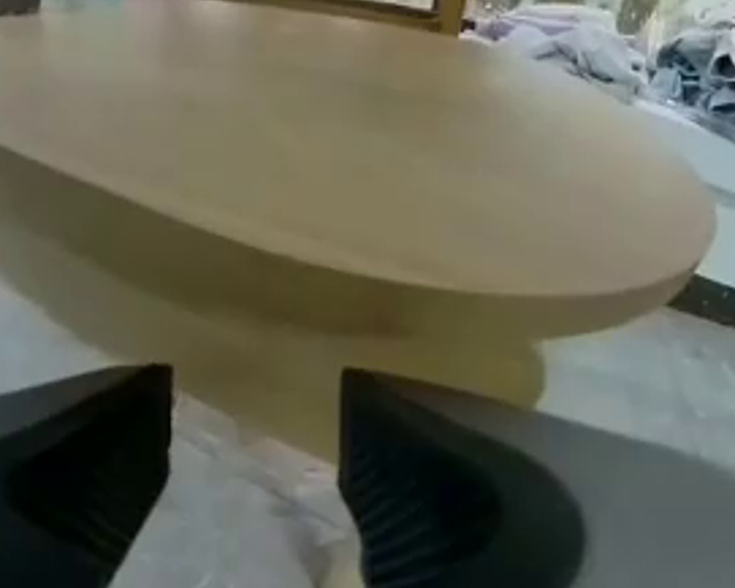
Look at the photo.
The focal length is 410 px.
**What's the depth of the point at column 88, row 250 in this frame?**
0.098 metres.

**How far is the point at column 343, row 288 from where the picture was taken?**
0.099 metres.

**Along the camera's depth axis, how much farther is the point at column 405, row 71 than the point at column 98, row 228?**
0.144 metres.

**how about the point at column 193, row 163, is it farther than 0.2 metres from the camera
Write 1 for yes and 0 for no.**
0

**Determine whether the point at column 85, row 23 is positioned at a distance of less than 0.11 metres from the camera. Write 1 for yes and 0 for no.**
0

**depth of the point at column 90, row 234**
0.098 metres.

